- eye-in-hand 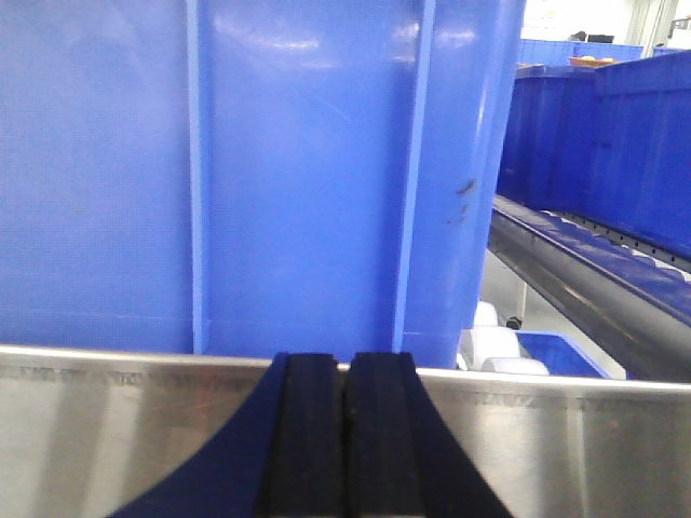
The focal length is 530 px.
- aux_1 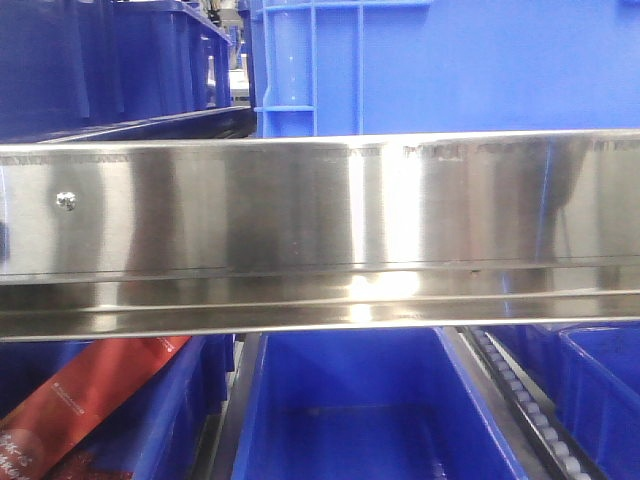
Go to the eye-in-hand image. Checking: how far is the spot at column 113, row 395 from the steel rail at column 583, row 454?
158 mm.
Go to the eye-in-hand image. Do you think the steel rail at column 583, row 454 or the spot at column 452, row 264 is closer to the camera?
The steel rail at column 583, row 454.
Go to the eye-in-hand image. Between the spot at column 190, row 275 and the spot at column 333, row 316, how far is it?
54 mm.
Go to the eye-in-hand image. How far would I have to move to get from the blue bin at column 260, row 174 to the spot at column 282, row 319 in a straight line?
56 mm.
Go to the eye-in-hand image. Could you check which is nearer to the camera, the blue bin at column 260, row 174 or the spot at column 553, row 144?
The blue bin at column 260, row 174.
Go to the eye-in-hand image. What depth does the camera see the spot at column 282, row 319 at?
199 mm.
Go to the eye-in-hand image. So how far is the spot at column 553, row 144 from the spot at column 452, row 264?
476 mm.
